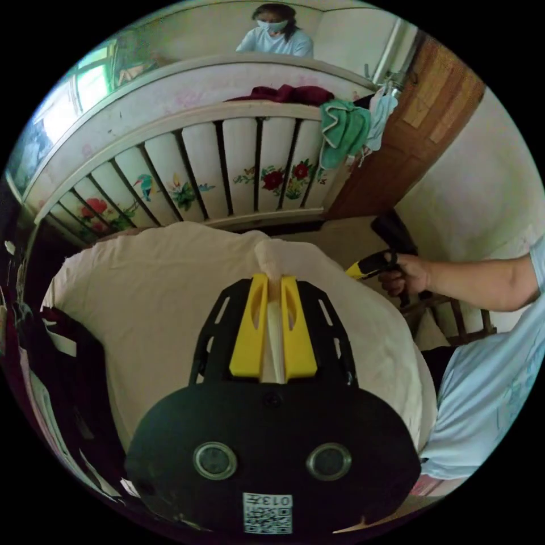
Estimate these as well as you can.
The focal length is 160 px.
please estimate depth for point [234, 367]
62 millimetres

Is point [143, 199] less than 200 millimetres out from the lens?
no

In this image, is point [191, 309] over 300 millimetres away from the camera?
no

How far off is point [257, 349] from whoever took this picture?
69 millimetres

